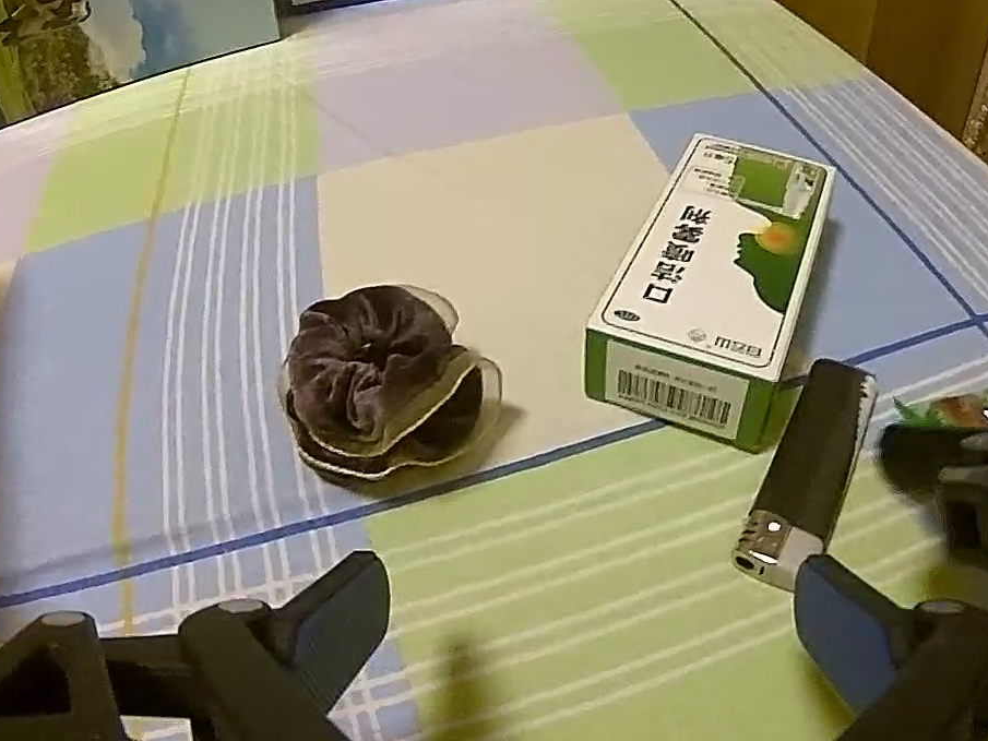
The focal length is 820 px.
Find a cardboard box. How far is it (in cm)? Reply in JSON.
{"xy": [690, 333], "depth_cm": 22.7}
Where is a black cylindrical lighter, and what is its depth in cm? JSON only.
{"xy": [799, 501], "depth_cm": 21.8}
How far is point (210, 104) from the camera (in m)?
0.379
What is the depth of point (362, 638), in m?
0.127
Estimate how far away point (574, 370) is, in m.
0.259
